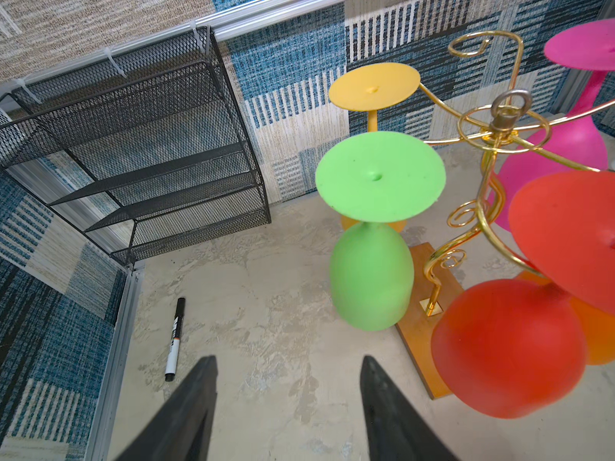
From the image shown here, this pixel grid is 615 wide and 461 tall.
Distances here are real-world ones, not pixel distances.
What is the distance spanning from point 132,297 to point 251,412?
0.394 meters

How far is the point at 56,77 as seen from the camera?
35.0 cm

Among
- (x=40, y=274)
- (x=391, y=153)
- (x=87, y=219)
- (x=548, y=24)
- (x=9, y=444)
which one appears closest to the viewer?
(x=391, y=153)

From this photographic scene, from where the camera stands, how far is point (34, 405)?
1.224 ft

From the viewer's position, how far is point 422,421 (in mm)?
72

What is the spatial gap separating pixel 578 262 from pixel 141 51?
1.647 feet

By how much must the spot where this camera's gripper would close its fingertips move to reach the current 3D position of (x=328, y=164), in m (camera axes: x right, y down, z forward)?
(0.023, -0.090, 0.080)

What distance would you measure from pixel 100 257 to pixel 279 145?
503 mm

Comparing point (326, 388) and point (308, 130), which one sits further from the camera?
point (308, 130)

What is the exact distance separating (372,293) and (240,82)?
0.443 m

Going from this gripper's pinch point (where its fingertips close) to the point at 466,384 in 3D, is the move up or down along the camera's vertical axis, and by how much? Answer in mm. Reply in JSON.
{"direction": "down", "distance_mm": 55}

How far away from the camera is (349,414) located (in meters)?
0.379

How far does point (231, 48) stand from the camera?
435 mm

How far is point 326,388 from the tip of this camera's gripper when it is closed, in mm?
355

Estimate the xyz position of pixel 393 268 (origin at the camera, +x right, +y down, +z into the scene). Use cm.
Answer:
(6.9, 2.8, 21.9)

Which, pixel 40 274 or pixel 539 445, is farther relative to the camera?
pixel 40 274

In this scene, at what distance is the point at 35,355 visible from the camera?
39.2 cm

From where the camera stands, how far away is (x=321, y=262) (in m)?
0.539

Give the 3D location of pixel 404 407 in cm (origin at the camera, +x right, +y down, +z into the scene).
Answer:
(2.6, 4.5, 7.5)

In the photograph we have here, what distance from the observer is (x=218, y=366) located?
442 millimetres

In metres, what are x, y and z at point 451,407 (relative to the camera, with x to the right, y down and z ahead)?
(0.190, 0.221, 0.370)

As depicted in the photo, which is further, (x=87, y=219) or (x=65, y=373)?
(x=87, y=219)

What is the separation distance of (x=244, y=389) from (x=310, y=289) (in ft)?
0.634

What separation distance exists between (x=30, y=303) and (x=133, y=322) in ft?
0.568

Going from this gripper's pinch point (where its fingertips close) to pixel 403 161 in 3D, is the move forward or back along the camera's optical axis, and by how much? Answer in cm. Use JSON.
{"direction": "forward", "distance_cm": 7.3}

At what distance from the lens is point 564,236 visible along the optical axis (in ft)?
0.402

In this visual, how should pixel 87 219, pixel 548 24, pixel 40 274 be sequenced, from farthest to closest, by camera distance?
1. pixel 548 24
2. pixel 87 219
3. pixel 40 274
